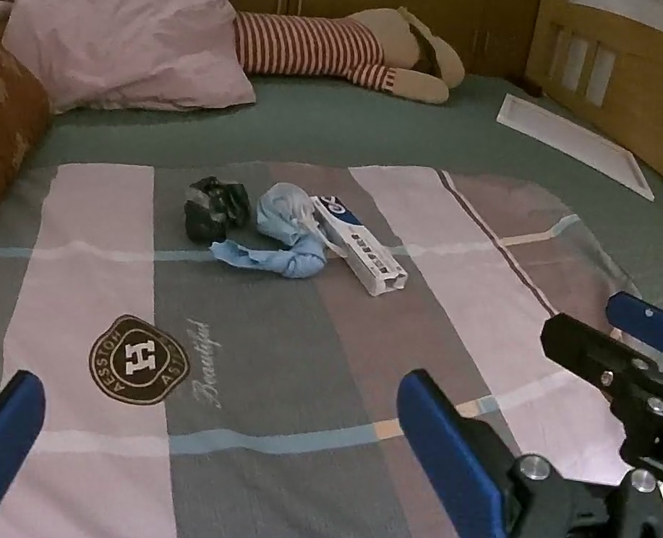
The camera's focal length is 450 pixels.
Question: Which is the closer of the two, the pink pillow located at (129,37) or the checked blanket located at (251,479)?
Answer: the checked blanket

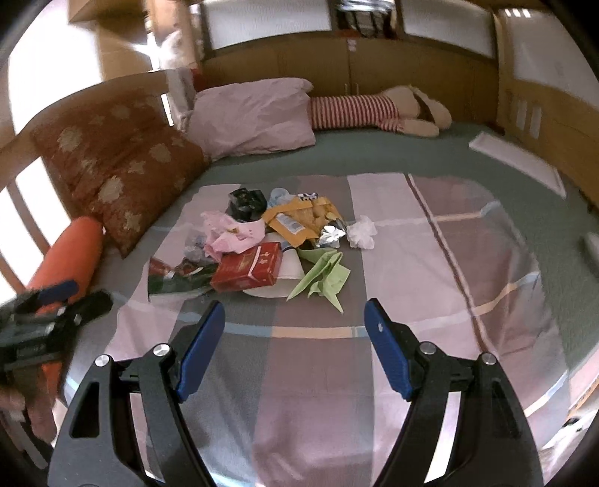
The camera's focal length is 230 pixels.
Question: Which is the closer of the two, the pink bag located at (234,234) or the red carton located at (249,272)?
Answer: the red carton

